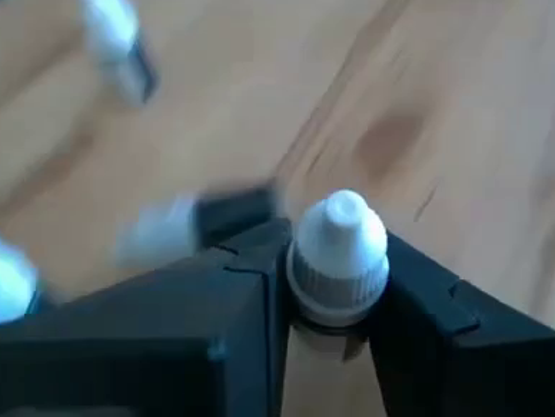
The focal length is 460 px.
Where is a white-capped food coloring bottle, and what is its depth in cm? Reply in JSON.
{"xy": [341, 252], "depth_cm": 7.7}
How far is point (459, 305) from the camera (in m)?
0.07
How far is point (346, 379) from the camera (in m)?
0.11
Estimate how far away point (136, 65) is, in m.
0.18
